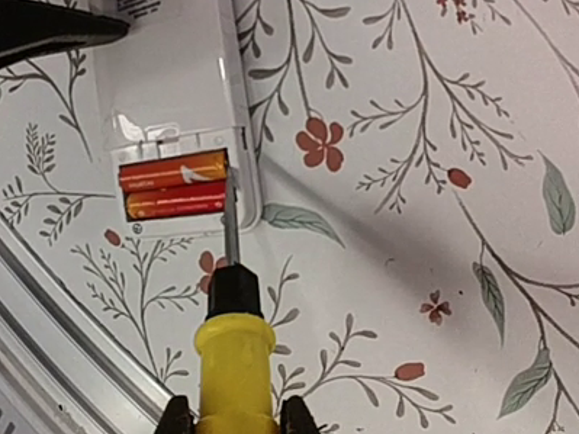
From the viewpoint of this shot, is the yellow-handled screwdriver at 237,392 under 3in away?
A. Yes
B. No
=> B
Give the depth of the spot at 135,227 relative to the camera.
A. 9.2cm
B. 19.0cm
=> B
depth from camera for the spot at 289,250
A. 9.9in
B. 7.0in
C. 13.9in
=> B
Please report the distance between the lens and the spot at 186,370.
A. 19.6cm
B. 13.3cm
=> A
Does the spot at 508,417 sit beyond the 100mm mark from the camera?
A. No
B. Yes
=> B
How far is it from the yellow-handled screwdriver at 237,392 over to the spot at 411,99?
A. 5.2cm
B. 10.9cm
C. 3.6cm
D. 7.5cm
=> B
